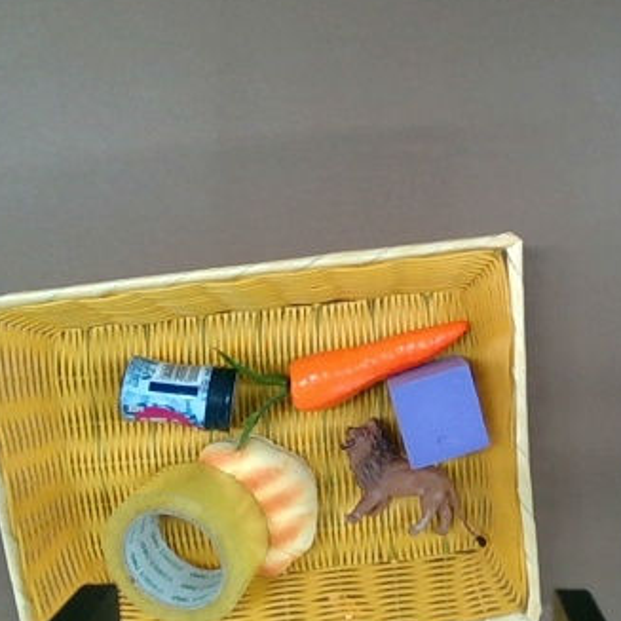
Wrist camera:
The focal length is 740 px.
Which way must the camera pan, left or right, for the yellow basket at 42,354 to leave the frame without ever passing the middle?
right
Which has less clearance from the photo's top edge, the brown lion figurine or the tape?
the brown lion figurine
If this photo were mirrored left-to-right, would the tape appear on the left or right of the brown lion figurine?
right
If the photo were cut along a vertical line running between the tape and the brown lion figurine, which piece would hold the tape, the left or right one?
left
If a gradient fades the image to black at its top edge, which of the tape or the brown lion figurine would be dimmed more?
the brown lion figurine
